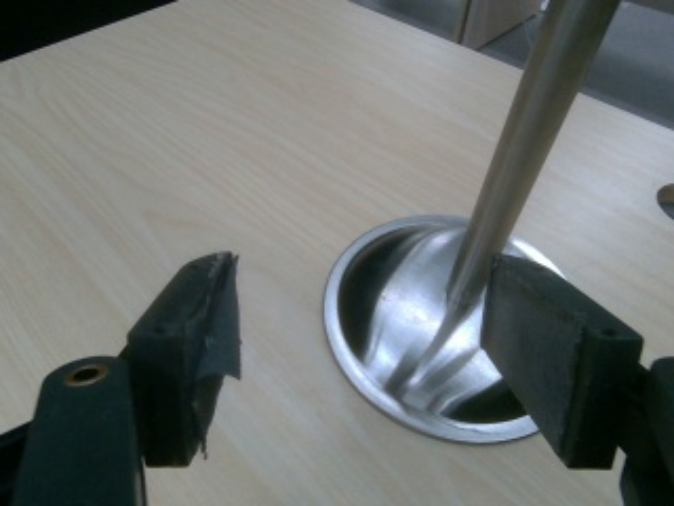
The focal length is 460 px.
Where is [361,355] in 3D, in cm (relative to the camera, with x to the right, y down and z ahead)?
(1.2, 5.3, 23.9)

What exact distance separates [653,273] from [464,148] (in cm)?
15.0

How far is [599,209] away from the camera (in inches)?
12.63

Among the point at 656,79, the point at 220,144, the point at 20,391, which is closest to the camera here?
the point at 20,391

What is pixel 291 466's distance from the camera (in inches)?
8.17

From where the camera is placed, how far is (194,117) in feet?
1.224

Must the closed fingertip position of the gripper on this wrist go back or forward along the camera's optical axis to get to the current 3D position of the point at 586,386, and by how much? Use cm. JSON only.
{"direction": "back", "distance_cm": 4.1}

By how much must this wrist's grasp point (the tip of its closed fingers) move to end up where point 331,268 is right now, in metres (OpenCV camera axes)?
(-0.007, 0.001, 0.165)

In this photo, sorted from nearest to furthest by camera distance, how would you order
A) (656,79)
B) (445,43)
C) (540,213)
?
(540,213), (445,43), (656,79)

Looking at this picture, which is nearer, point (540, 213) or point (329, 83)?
point (540, 213)

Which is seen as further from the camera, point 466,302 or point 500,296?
point 466,302

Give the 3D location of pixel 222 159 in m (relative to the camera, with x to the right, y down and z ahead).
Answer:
(-0.086, -0.070, 0.340)

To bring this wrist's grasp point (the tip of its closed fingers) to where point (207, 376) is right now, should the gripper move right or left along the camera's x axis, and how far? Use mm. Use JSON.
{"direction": "left", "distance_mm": 26}

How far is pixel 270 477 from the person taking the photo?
20.4 centimetres

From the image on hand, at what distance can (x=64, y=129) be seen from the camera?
0.358 metres

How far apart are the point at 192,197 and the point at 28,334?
0.426ft

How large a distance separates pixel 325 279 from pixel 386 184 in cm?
9.5

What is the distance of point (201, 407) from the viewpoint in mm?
74

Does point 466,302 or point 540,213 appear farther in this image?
point 540,213

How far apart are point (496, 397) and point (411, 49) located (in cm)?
35.3

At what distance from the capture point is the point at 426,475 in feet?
0.681

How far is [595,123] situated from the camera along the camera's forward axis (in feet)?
1.272

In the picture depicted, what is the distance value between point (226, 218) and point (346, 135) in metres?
0.123

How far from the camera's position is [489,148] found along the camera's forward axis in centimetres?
35.8

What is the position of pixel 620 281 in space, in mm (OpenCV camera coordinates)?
(171, 17, 282)

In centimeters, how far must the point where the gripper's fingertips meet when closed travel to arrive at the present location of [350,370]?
13.2
